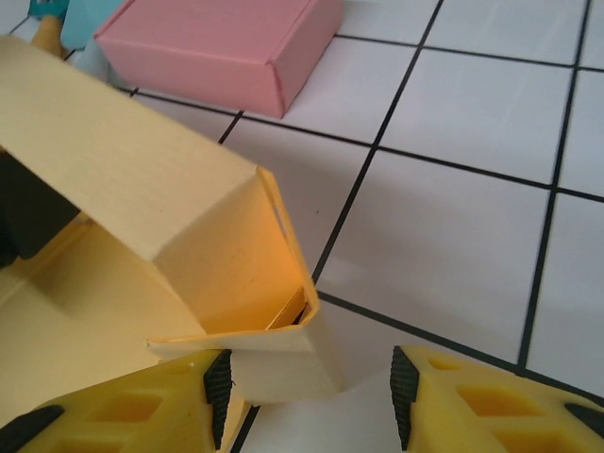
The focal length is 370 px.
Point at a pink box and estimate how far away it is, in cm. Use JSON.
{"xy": [238, 54], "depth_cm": 23.0}
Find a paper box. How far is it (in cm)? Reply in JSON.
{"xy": [185, 263], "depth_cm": 9.4}
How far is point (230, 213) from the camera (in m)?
0.099
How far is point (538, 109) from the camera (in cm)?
22.5
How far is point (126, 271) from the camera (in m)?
0.213
